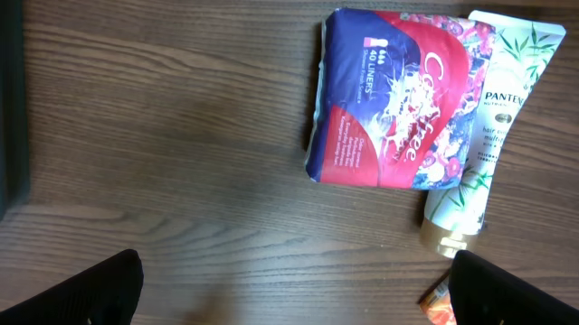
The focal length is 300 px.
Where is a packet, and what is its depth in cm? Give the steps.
Position in the image: (404, 62)
Endpoints: (318, 91), (475, 110)
Span in the image = sqrt((475 - 318)^2 + (110 - 91)^2) = 158 px
Real span: about 11.9 cm
Distance = focal length * real span / span in the image = 300 * 11.9 / 158 = 22.6 cm
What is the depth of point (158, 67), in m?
0.258
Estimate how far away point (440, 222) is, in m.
0.262
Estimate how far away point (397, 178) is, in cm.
23.3
